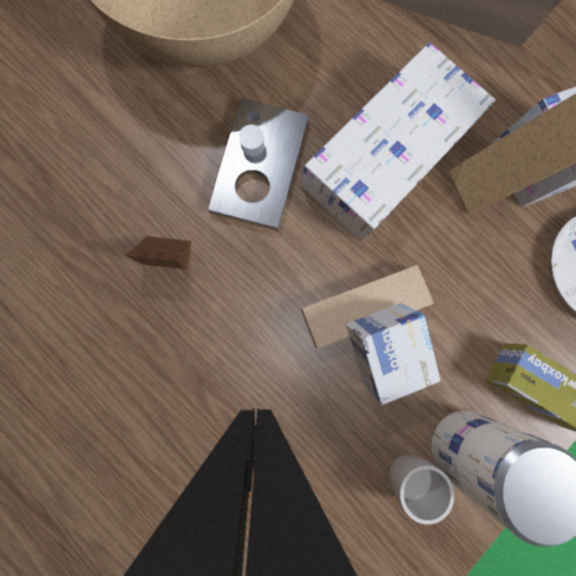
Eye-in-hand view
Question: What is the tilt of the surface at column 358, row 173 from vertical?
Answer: 90 deg.

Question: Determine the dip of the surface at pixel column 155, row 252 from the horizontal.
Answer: 54 deg.

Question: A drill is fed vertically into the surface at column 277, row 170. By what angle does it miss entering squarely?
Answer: 0 deg.

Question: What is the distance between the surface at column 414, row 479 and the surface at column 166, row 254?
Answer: 333 mm.

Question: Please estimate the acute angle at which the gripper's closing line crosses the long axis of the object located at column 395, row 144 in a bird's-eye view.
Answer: 46 deg.

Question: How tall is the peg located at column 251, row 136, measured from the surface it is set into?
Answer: 16 mm.

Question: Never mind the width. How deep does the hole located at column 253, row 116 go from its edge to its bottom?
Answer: 10 mm.

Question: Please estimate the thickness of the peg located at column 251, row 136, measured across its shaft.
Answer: 27 mm.

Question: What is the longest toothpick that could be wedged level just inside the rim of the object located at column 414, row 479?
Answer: 44 mm.

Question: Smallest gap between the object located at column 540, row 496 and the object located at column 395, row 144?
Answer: 204 mm.

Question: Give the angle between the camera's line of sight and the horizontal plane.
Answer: 82 deg.

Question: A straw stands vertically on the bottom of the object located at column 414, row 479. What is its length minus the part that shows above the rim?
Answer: 34 mm.

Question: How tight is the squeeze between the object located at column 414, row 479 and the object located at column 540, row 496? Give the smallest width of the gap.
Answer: 4 mm.

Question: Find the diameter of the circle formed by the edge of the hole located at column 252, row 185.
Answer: 39 mm.

